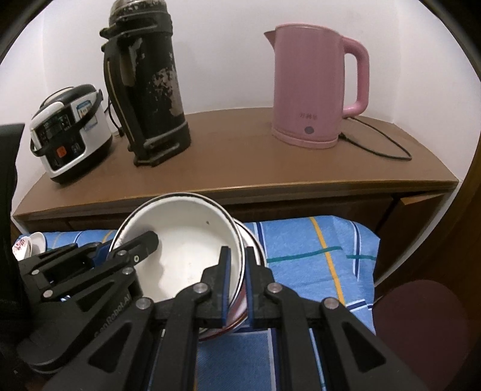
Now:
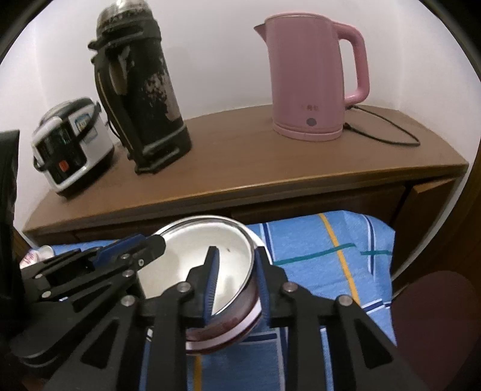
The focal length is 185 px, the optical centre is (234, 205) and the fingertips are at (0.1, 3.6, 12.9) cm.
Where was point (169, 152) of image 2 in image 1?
[170, 146]
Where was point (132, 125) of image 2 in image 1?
[135, 117]
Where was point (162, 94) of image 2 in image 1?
[168, 89]
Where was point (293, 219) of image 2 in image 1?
[287, 220]
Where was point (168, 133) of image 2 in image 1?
[171, 128]
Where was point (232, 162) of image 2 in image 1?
[231, 162]
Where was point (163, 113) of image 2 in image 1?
[167, 108]
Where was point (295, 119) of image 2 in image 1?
[294, 126]
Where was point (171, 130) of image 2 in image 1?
[173, 125]
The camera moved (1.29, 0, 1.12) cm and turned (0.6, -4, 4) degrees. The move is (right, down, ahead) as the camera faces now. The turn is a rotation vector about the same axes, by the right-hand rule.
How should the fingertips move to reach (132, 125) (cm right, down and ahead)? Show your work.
In image 1: (135, 117)
Lens distortion: significant, but it mostly cancels in the depth
With the camera's turn undone = (135, 117) rotated by (-0.6, 4, -4) degrees = (146, 129)
Shift in x = 146 - 132 = 14 px
Pixels from centre = 146 - 234 = -88 px
Depth = (focal length * move right - pixels from centre * move ahead) / shift = (185 * 1.29 - (-88) * 1.12) / 14 = (238.65 - (-98.56)) / 14 = 337.21 / 14 = 24.1 cm
Right of the camera ≈ -16.3 cm
Down from the camera ≈ -12.8 cm
From the fingertips = (right, down, depth) - fingertips = (-16.3, -12.8, 24.1) - (0.1, 3.6, 12.9) = (-16.4, -16.4, 11.2) cm
Would the fingertips close on that exact spot? no
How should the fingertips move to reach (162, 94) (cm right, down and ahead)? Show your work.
In image 1: (168, 89)
Lens distortion: significant, but it mostly cancels in the depth
With the camera's turn undone = (168, 89) rotated by (-0.6, 4, -4) degrees = (175, 99)
Shift in x = 175 - 162 = 13 px
Pixels from centre = 175 - 234 = -59 px
Depth = (focal length * move right - pixels from centre * move ahead) / shift = (185 * 1.29 - (-59) * 1.12) / 13 = (238.65 - (-66.08)) / 13 = 304.73 / 13 = 23.4 cm
Right of the camera ≈ -11.3 cm
Down from the camera ≈ -17.3 cm
From the fingertips = (right, down, depth) - fingertips = (-11.3, -17.3, 23.4) - (0.1, 3.6, 12.9) = (-11.4, -20.9, 10.5) cm
Would the fingertips close on that exact spot? no
